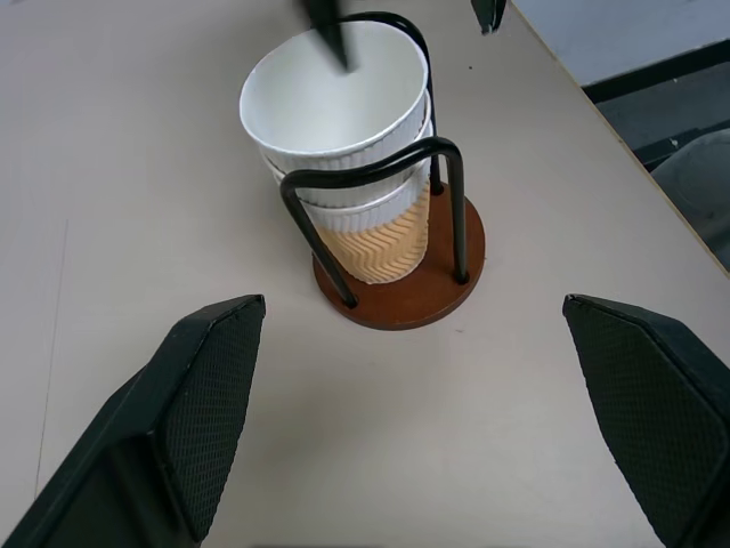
The spot at pixel column 680, row 284 lies at roughly 0.234 m from the camera.
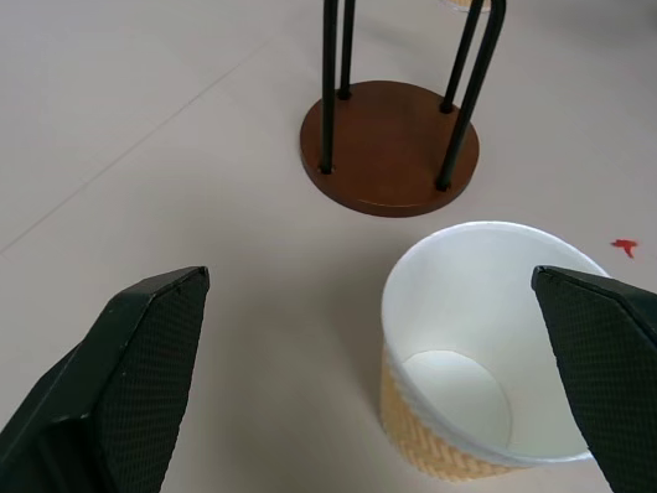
The holder at column 388, row 146 lies at roughly 0.272 m from the camera.
